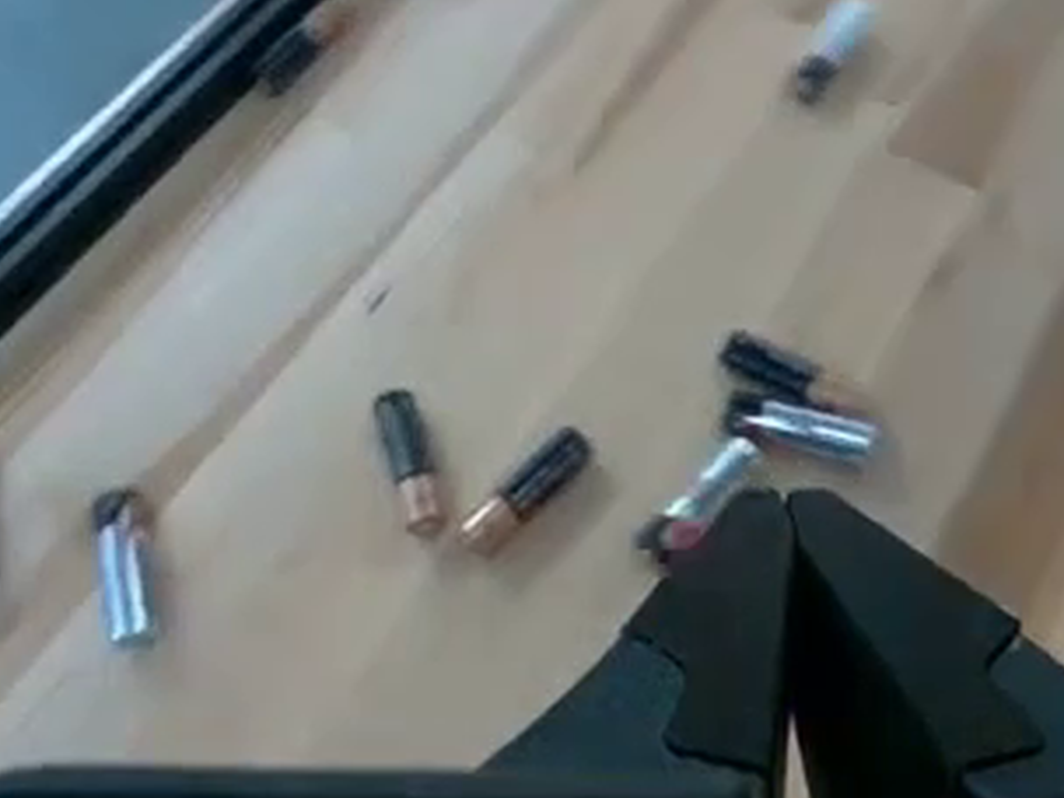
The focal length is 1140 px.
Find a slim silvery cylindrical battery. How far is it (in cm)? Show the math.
Pixel: (120, 512)
Edge pixels: (121, 491), (128, 645)
Size in pixels = sqrt((128 - 121)**2 + (645 - 491)**2) = 154 px
Actual size ~ 5.0 cm
Distance from the camera = focal length * actual size / size in pixels = 1140 * 5.0 / 154 = 37.0 cm
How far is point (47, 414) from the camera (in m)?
0.384
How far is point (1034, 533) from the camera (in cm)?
36.6
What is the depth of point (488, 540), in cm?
35.8
